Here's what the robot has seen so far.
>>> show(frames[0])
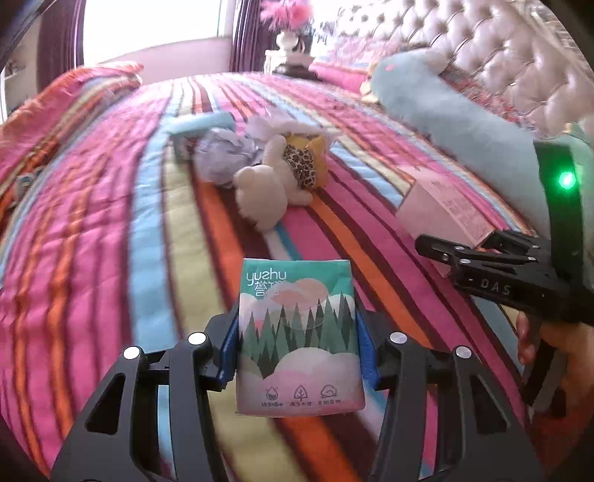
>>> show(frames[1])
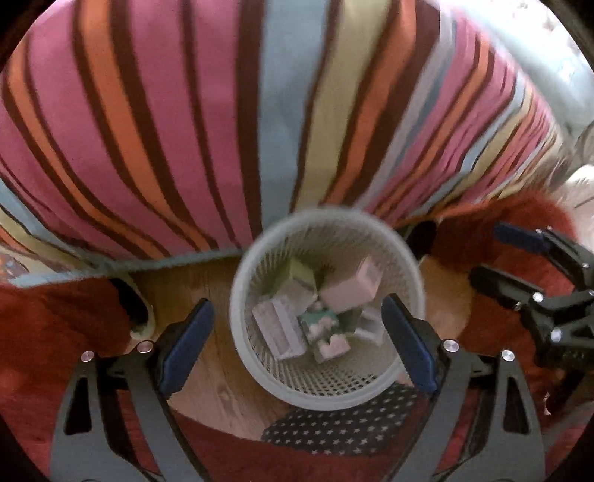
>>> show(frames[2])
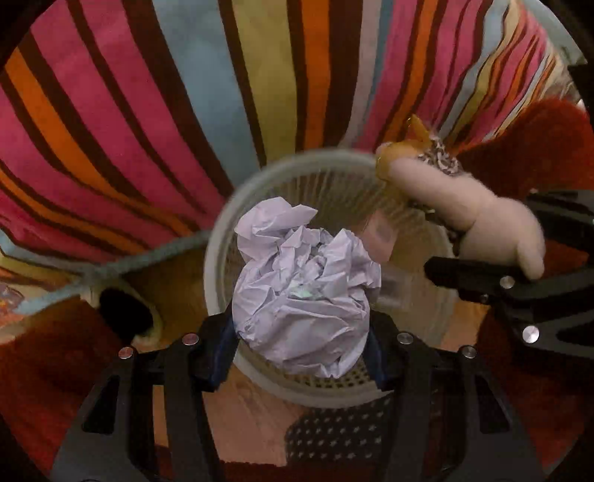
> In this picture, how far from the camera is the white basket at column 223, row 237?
19.2 cm.
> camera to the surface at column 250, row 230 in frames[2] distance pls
9.8 cm.
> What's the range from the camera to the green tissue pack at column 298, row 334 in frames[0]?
8.8 cm.
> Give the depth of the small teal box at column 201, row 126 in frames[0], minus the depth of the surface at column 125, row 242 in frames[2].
3.1 cm.
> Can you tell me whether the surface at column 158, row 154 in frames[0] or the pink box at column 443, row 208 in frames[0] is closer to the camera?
The pink box at column 443, row 208 in frames[0].
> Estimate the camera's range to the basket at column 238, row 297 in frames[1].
23.4 cm.
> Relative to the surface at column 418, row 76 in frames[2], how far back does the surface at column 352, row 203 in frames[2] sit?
14.7 cm.
